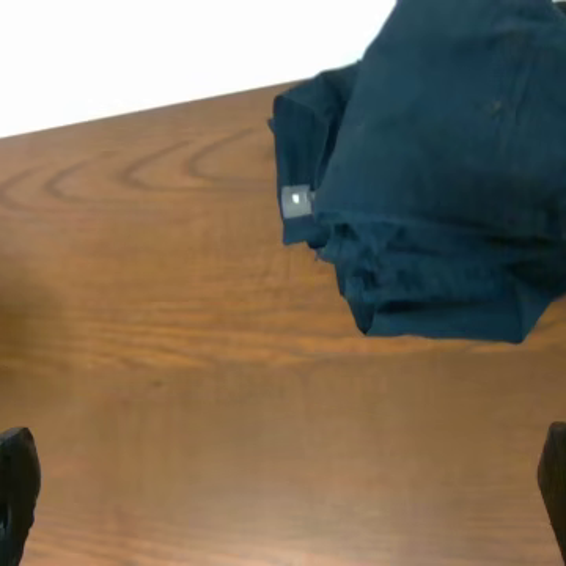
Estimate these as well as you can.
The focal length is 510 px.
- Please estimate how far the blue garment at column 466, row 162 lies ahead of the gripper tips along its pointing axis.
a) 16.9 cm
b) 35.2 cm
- b
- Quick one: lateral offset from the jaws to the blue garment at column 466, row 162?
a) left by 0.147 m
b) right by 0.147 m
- b
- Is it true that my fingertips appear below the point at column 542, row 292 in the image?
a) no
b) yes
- b
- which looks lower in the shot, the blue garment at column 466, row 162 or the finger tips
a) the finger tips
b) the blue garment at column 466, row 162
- a
